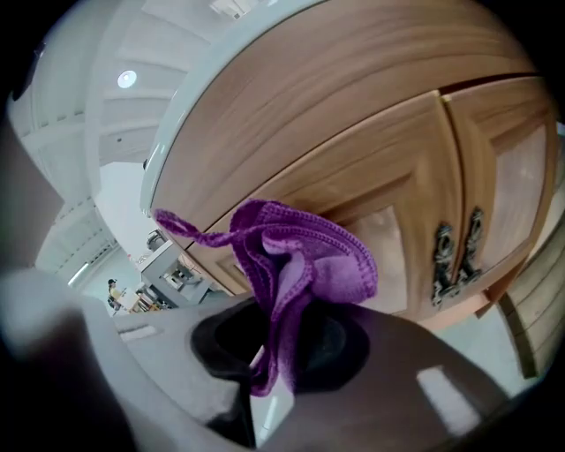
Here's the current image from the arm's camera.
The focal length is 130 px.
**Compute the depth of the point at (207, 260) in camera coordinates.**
Roughly 6.8 inches.

